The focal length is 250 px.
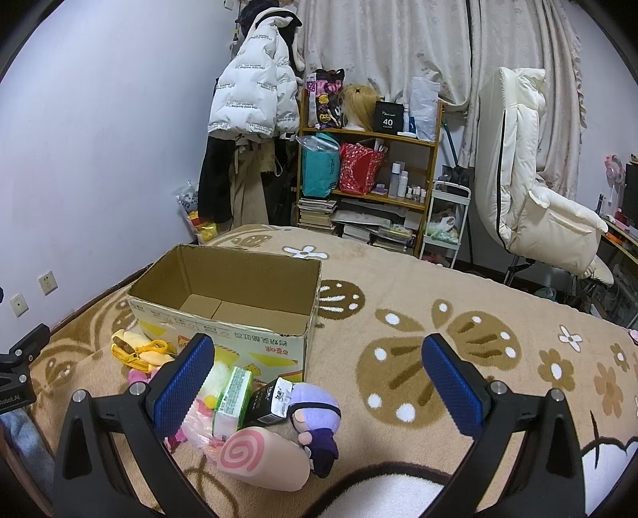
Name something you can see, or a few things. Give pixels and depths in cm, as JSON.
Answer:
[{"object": "purple-haired doll", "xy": [315, 414], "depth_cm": 20.8}, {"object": "hanging white puffer jacket", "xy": [255, 104], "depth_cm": 85.3}, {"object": "crowded wooden shelf", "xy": [397, 202], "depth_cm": 116.5}, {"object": "tan fleece blanket", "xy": [459, 303], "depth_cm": 45.8}, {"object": "pink swirl cushion", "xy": [259, 458], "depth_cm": 14.2}, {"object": "green tissue pack", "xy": [233, 395], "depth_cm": 21.3}]

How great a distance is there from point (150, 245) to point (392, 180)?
4.442ft

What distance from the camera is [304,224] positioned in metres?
1.346

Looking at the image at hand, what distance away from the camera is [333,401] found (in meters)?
0.230

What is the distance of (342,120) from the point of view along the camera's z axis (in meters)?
1.136

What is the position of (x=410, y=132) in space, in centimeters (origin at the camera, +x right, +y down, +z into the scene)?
(44.9, -64.6, 101.7)

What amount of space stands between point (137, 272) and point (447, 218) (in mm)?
1670

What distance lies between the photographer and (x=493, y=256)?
4.212 feet

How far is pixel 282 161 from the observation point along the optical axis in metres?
1.320

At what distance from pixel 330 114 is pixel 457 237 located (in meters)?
0.888

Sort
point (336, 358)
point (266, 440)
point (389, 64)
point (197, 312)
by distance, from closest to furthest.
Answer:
point (266, 440) < point (336, 358) < point (197, 312) < point (389, 64)

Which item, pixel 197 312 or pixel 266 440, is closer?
pixel 266 440

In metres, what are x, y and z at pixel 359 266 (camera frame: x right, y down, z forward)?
(0.095, 0.005, 0.563)

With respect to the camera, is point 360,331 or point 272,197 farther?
point 272,197

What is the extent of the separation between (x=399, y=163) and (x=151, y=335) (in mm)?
1294

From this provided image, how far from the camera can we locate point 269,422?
0.221 metres

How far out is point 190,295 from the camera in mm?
414

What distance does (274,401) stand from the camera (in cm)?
21.6
